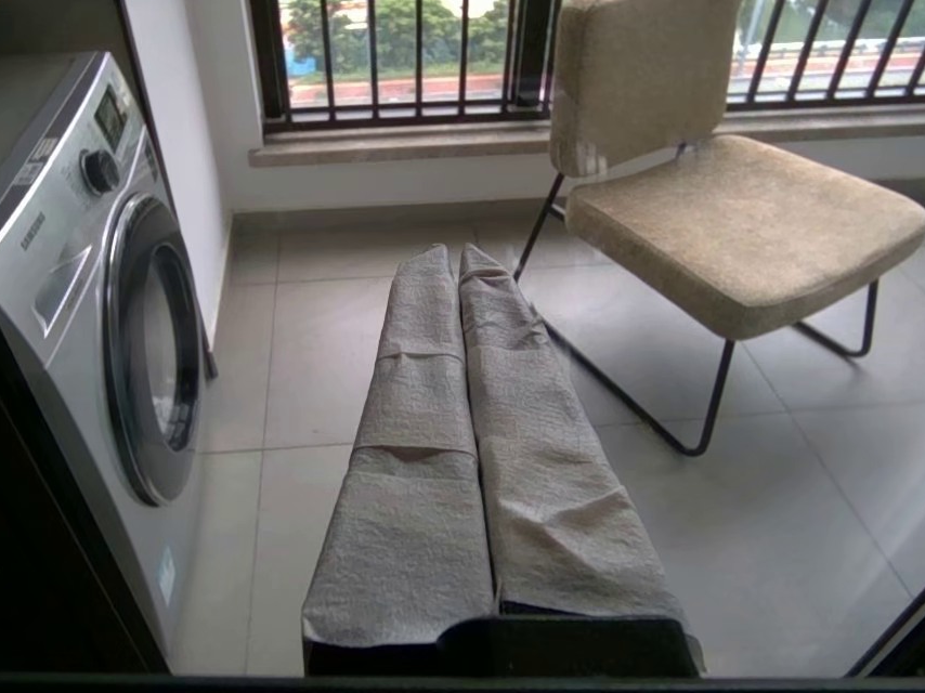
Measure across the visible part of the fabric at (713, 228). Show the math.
Real size: about 56.9 cm
Opposite edges: (593, 184), (865, 285)
Apparent size = sqrt((865 - 593)^2 + (285 - 184)^2) = 290 px
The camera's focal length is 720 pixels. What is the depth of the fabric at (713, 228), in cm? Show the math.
Distance = focal length * real size / apparent size = 720 * 56.9 / 290 = 141.3 cm
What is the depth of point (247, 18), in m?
1.807
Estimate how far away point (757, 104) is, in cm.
211.1
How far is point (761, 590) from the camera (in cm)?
126.2
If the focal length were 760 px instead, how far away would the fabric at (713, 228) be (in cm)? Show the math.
Distance = focal length * real size / apparent size = 760 * 56.9 / 290 = 149.1 cm
